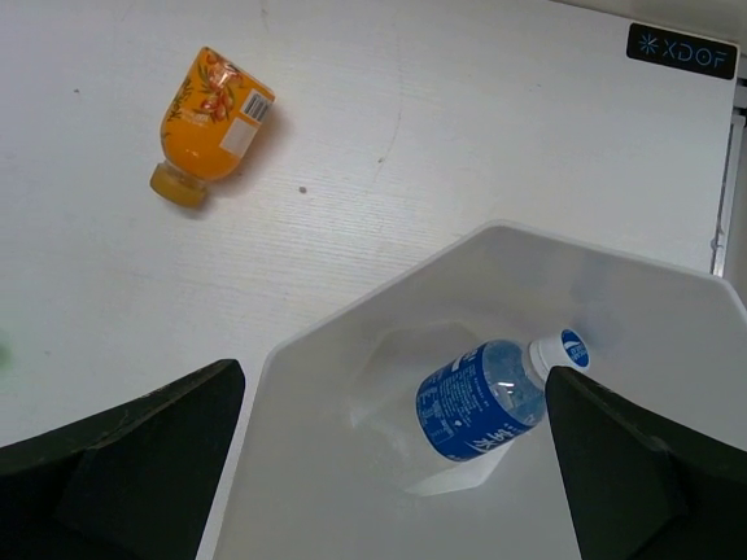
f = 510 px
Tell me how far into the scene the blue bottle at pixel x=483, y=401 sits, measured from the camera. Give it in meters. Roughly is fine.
0.31 m.
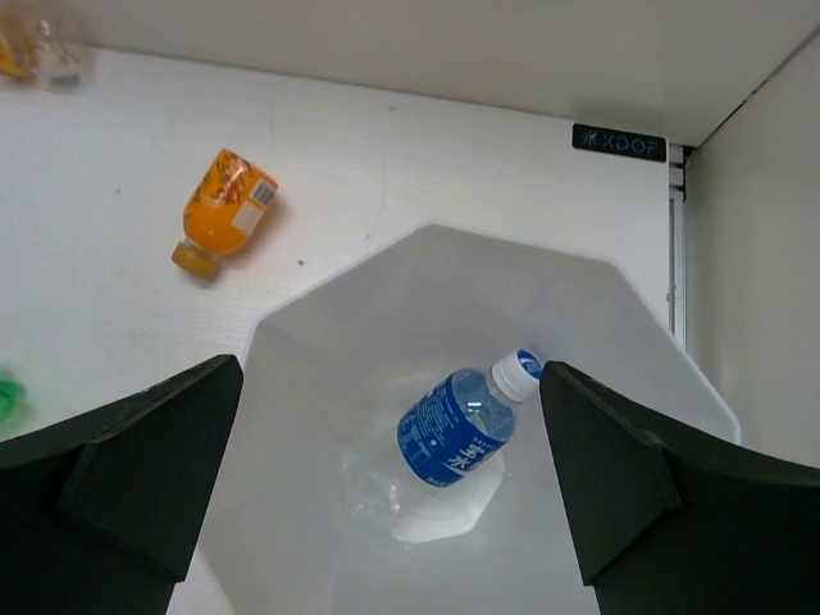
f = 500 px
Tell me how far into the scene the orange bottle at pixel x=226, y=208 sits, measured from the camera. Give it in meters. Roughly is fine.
0.46 m.
